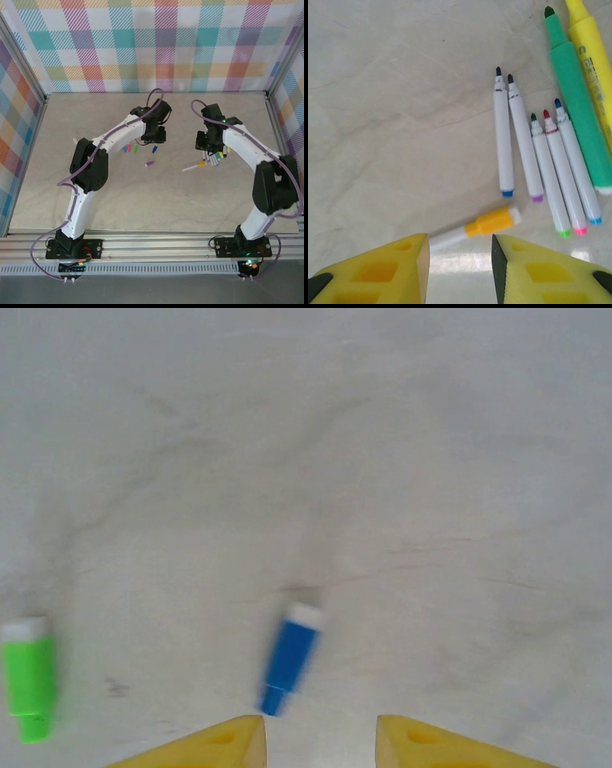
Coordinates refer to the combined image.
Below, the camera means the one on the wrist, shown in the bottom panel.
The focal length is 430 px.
1. Does the ray from the fingers go within 1 cm of the blue cap @ (x=289, y=656)?
No.
2. Compute the distance between the fingertips and the green cap @ (x=29, y=677). I need it in cm.
10.9 cm.
3. Tell me how much farther the gripper must advance to line up with the blue cap @ (x=289, y=656). I need it in cm.
5.6 cm.
